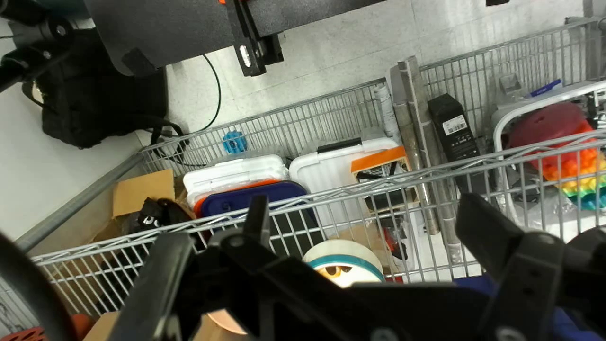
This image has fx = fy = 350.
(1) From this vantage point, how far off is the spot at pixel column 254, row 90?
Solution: It's roughly 116.9 cm from the lens.
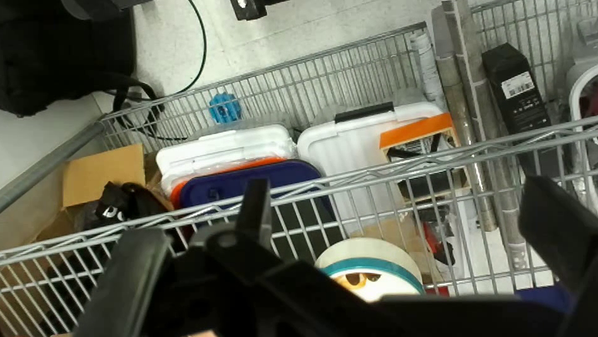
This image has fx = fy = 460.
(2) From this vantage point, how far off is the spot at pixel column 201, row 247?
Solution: It's roughly 11.4 cm from the lens.
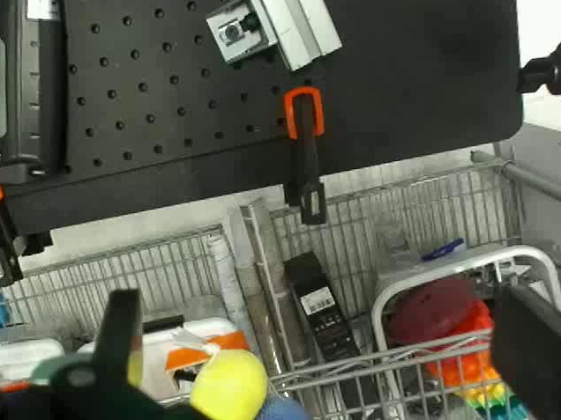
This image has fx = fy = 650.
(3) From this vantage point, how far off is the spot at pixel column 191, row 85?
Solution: It's roughly 51.8 cm from the lens.
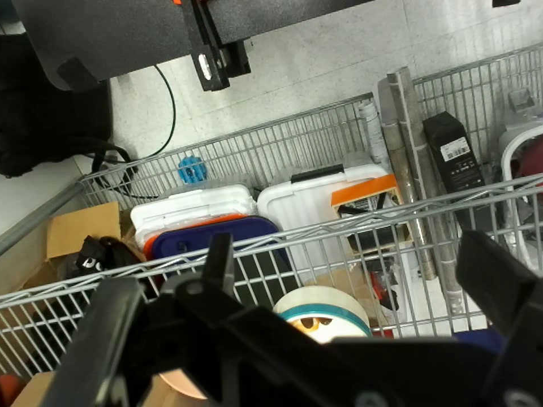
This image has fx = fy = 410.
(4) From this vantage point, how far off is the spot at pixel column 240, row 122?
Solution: It's roughly 117.8 cm from the lens.
